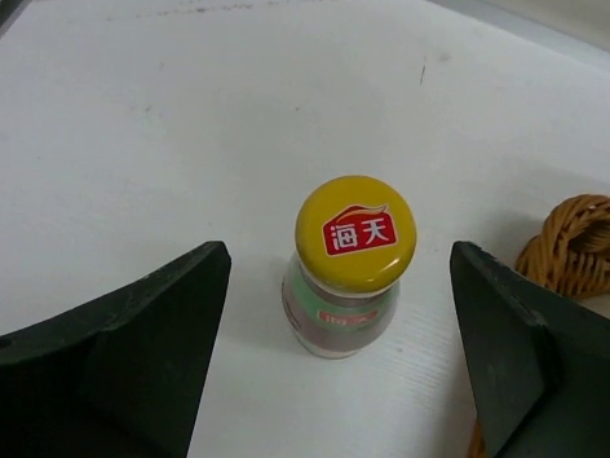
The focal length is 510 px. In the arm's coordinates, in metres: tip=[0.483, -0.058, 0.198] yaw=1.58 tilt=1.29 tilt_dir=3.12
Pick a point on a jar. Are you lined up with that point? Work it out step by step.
Jar: pixel (356, 223)
Spot straight below the gripper: (337, 253)
Error right in the image ≈ 0.003 m
Error up in the image ≈ 0.003 m
Image right, in the arm's axes = (cos(yaw), sin(yaw)) = (cos(1.58), sin(1.58)) = (-0.009, 1.000)
Image up, in the arm's axes = (-sin(yaw), cos(yaw)) = (-1.000, -0.009)
Move = error right * image right + error up * image up = 0.003 * (-0.009, 1.000) + 0.003 * (-1.000, -0.009) = (-0.003, 0.003) m
New position = tip + move = (0.483, -0.058) + (-0.003, 0.003) = (0.480, -0.055) m
Distance to move = sqrt((-0.003)^2 + 0.003^2) = 0.004 m
Lined up (within 0.02 m)? 0.004 < 0.02, so yes
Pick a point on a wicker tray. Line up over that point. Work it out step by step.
Wicker tray: pixel (597, 242)
Spot straight below the gripper: (337, 253)
Error right in the image ≈ 0.171 m
Error up in the image ≈ 0.051 m
Image right, in the arm's axes = (cos(yaw), sin(yaw)) = (cos(1.58), sin(1.58)) = (-0.009, 1.000)
Image up, in the arm's axes = (-sin(yaw), cos(yaw)) = (-1.000, -0.009)
Move = error right * image right + error up * image up = 0.171 * (-0.009, 1.000) + 0.051 * (-1.000, -0.009) = (-0.053, 0.171) m
New position = tip + move = (0.483, -0.058) + (-0.053, 0.171) = (0.430, 0.113) m
Distance to move = sqrt((-0.053)^2 + 0.171^2) = 0.179 m
Already lined up (within 0.02 m)? 0.179 >= 0.02, so no
